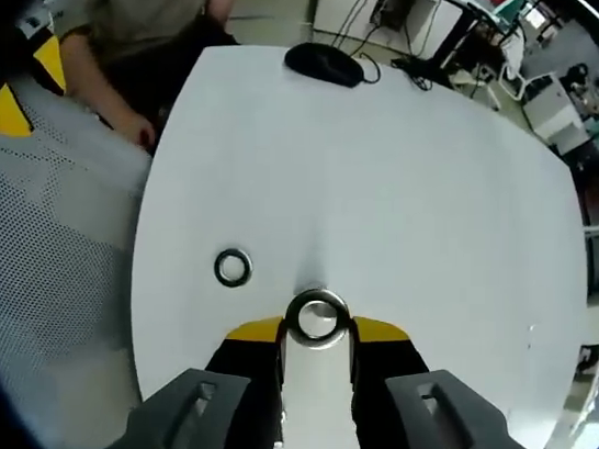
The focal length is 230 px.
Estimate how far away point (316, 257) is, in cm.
21.8
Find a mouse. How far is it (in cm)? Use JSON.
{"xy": [319, 62], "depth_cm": 25.9}
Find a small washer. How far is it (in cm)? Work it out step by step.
Pixel: (229, 254)
Endpoints: (233, 248), (233, 287)
Span in pixels = 287 - 248 = 39 px
Real span ≈ 3.6 cm
Distance from the camera = focal length · real span / span in pixels = 230 · 3.6 / 39 = 21.2 cm
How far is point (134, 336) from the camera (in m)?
0.165
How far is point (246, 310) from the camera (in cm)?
19.5
